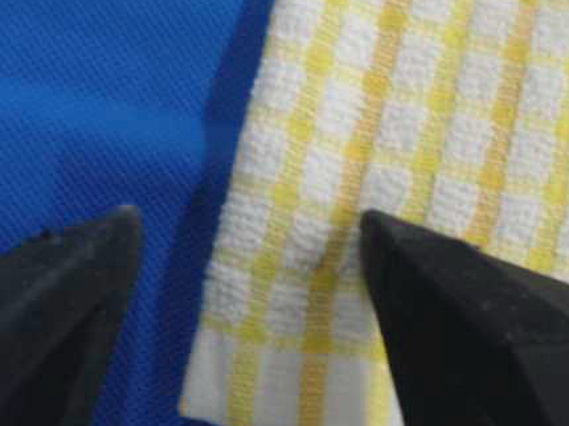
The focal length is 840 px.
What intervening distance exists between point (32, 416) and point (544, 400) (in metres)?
0.08

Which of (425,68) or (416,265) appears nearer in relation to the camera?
(416,265)

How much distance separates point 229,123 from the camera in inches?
6.51

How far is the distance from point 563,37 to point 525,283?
8.2 centimetres

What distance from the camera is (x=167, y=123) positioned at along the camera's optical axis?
0.16 meters

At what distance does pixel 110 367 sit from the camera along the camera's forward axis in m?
0.16

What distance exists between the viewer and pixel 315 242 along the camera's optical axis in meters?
0.16

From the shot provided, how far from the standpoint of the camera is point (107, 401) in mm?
161

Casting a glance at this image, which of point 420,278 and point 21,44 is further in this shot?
point 21,44

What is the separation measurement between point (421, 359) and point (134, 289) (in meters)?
0.06

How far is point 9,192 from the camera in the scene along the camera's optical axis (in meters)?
0.15

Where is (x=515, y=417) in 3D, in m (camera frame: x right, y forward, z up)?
(0.025, 0.092, -0.022)

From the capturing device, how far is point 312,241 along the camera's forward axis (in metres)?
0.16

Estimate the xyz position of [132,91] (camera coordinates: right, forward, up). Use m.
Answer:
(-0.029, 0.162, 0.024)

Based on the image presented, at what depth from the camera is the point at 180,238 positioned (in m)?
0.16

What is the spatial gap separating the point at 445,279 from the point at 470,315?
0.01 metres

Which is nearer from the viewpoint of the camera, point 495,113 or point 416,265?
point 416,265

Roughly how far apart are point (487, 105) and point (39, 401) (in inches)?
4.13

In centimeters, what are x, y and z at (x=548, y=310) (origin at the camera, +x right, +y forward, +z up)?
(3.2, 10.5, -1.2)

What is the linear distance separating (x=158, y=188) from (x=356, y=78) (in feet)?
0.15

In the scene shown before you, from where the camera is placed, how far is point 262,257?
6.28 inches
